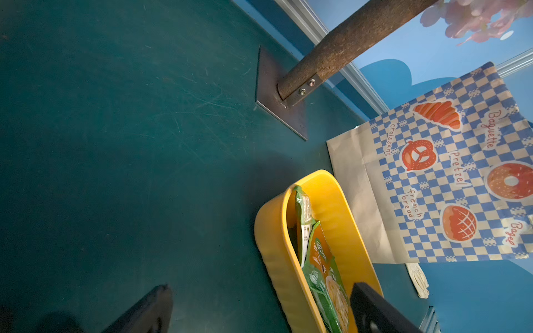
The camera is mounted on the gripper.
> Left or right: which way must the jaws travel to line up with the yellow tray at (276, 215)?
Looks like right.
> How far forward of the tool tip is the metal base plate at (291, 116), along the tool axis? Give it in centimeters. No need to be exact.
Approximately 30 cm.
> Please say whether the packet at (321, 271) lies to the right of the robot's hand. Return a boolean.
True
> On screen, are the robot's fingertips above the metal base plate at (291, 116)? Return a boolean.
False.
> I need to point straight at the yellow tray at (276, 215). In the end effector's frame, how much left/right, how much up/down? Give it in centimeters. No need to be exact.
Shift 1 cm right and 3 cm down.
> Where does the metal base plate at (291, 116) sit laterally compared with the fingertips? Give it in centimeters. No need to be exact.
5 cm right or so.
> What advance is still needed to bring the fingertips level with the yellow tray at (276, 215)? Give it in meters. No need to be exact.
Around 0.09 m to go.
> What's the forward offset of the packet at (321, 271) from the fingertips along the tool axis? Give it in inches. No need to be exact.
About 3 in along the axis.
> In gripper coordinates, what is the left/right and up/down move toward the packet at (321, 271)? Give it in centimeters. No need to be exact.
Shift 7 cm right and 10 cm down.
